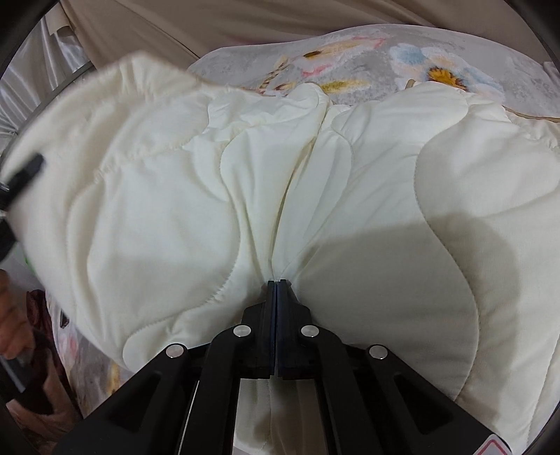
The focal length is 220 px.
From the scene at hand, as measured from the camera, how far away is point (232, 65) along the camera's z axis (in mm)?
401

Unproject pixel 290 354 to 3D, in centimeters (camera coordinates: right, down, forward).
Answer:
(0.3, 4.1, 6.8)

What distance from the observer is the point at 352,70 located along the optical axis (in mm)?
225

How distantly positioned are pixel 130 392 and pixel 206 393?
2.5cm

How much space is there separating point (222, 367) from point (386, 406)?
51 millimetres

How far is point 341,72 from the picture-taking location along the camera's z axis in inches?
9.25

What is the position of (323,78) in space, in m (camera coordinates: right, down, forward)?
(0.062, -0.228, 0.249)

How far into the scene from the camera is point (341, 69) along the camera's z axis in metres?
0.235

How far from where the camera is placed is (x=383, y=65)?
202 millimetres

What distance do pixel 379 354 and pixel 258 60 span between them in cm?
57.2

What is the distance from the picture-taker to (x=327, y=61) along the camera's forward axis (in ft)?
0.816

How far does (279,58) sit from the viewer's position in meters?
0.362

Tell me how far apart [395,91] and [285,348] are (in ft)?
0.925

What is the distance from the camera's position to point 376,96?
0.203 meters

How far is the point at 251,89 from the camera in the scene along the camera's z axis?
324mm

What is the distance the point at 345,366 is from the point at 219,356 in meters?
0.040

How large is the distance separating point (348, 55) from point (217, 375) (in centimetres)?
38.4

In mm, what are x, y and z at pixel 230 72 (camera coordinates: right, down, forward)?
(-122, -394, 401)
